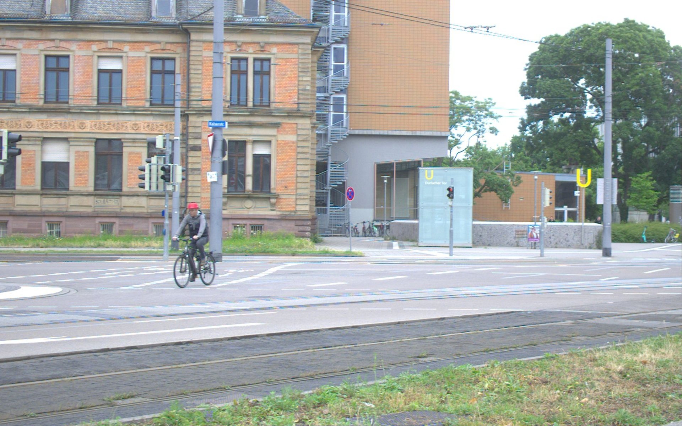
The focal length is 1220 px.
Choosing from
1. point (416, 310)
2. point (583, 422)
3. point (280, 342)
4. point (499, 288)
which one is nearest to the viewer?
point (583, 422)

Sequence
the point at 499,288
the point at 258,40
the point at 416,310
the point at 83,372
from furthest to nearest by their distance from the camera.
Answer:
the point at 258,40
the point at 499,288
the point at 416,310
the point at 83,372

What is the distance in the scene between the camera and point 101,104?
60529 mm

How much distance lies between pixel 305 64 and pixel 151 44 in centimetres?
778

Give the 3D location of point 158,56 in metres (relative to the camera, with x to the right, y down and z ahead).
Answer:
(-9.02, -7.55, 60.80)

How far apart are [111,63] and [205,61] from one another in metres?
4.77

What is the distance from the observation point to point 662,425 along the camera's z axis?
815 cm

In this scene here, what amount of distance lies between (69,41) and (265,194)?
12344 mm

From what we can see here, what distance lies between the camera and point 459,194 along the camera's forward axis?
5384cm

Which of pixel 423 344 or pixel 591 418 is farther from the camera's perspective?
pixel 423 344

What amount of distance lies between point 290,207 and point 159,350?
4767cm

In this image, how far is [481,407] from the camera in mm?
8694

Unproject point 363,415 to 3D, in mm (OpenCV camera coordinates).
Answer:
(169, 1388, 8205)

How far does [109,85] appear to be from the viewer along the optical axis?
60.7m

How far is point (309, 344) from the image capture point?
1377 centimetres

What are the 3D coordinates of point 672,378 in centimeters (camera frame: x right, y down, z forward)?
(284, 143, 1035)

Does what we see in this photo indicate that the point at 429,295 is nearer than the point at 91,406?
No

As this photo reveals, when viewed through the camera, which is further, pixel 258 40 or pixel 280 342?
pixel 258 40

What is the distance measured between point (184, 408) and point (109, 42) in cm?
5350

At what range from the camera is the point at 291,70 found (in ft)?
199

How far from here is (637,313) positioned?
1946 centimetres

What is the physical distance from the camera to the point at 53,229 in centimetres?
6026

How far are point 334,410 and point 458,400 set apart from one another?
1.10 meters
